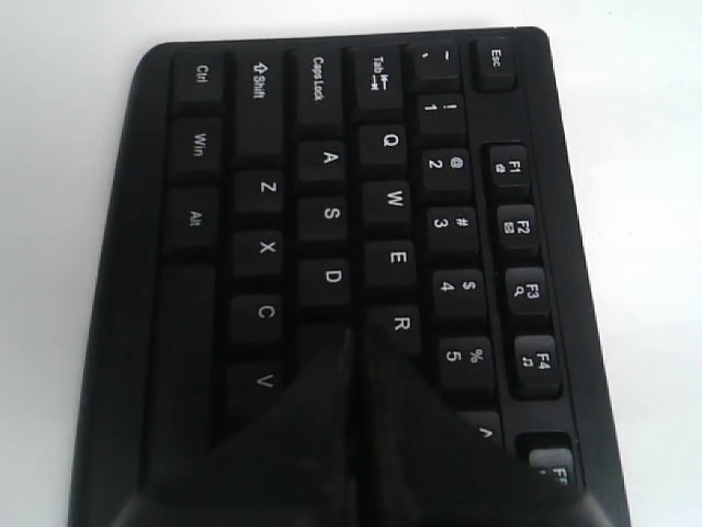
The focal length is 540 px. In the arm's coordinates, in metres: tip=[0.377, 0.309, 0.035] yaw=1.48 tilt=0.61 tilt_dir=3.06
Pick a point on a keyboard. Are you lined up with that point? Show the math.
Keyboard: pixel (313, 189)
Spot straight below the gripper: (354, 390)
Gap right in the picture ≈ -0.013 m
Gap up in the picture ≈ 0.058 m
Picture right, in the arm's axes = (cos(yaw), sin(yaw)) = (cos(1.48), sin(1.48)) = (0.091, 0.996)
Picture up, in the arm's axes = (-sin(yaw), cos(yaw)) = (-0.996, 0.091)
Move = gap right × picture right + gap up × picture up = -0.013 × (0.091, 0.996) + 0.058 × (-0.996, 0.091) = (-0.059, -0.008) m
Target = tip + move = (0.377, 0.309) + (-0.059, -0.008) = (0.318, 0.301) m
Distance to move = √((-0.059)² + (-0.008)²) = 0.060 m
Lined up (within 0.02 m)? 0.060 ≥ 0.02, so no
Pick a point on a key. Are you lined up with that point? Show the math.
Key: pixel (259, 68)
Spot straight below the gripper: (354, 390)
Gap right in the picture ≈ -0.032 m
Gap up in the picture ≈ 0.099 m
Picture right, in the arm's axes = (cos(yaw), sin(yaw)) = (cos(1.48), sin(1.48)) = (0.091, 0.996)
Picture up, in the arm's axes = (-sin(yaw), cos(yaw)) = (-0.996, 0.091)
Move = gap right × picture right + gap up × picture up = -0.032 × (0.091, 0.996) + 0.099 × (-0.996, 0.091) = (-0.102, -0.023) m
Target = tip + move = (0.377, 0.309) + (-0.102, -0.023) = (0.275, 0.286) m
Distance to move = √((-0.102)² + (-0.023)²) = 0.105 m
Lined up (within 0.02 m)? 0.105 ≥ 0.02, so no
